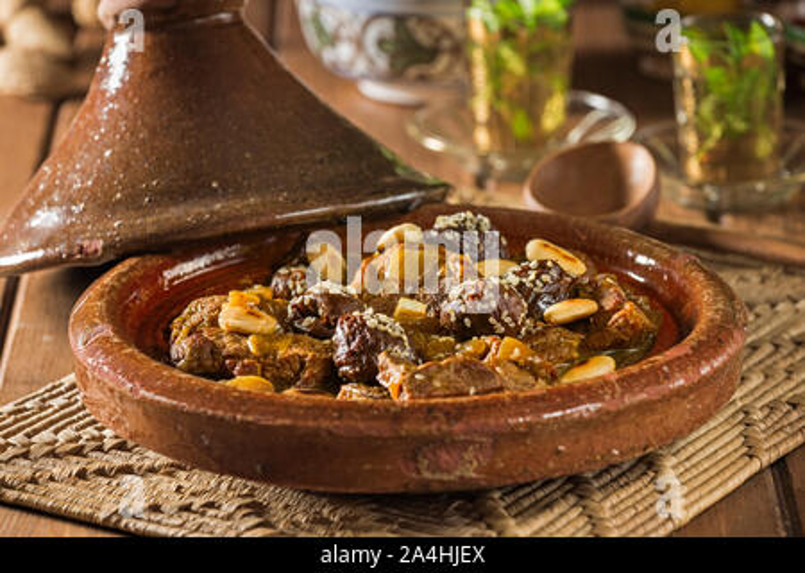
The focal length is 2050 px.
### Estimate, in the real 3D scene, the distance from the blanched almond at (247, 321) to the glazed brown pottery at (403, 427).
0.115 m.

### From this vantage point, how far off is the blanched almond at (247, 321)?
0.840 m.

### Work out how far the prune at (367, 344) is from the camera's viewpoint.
0.808 m.

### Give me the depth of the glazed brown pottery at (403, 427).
0.752 m.

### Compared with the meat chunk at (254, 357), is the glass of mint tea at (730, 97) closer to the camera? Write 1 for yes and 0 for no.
0

